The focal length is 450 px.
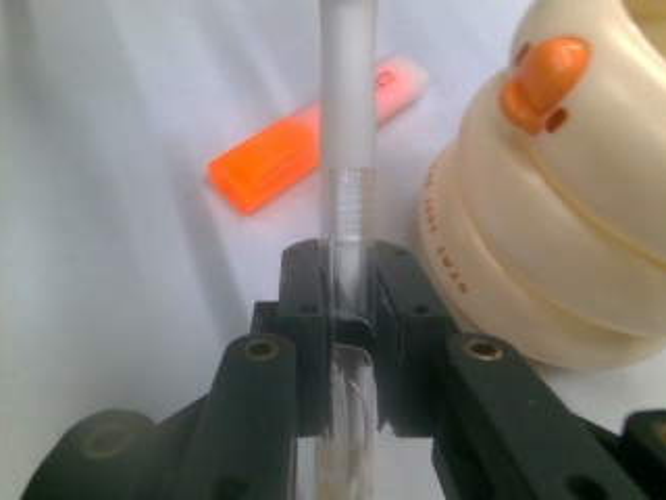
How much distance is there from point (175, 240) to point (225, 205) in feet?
0.079

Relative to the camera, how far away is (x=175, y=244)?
0.518 feet

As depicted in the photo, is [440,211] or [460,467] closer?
[460,467]

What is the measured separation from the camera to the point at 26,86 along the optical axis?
178mm

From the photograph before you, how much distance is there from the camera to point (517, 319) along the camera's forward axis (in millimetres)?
146

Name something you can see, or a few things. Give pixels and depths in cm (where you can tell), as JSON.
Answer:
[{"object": "clear white pen", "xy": [348, 126]}, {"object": "highlighter", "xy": [300, 146], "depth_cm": 17.6}]

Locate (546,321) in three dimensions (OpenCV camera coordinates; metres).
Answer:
(0.065, 0.022, 0.142)

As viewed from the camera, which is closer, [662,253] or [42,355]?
[662,253]

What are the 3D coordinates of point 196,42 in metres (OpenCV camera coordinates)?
(-0.066, -0.100, 0.214)

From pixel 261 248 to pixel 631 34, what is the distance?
0.120 metres

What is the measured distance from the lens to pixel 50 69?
0.610 ft

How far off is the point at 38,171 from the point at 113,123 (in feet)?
0.115

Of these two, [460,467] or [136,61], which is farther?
[136,61]

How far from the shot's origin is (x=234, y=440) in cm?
5.0

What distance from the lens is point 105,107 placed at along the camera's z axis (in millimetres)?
182

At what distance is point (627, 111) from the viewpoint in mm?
95

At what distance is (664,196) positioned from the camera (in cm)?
9.7

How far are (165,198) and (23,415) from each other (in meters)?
0.084
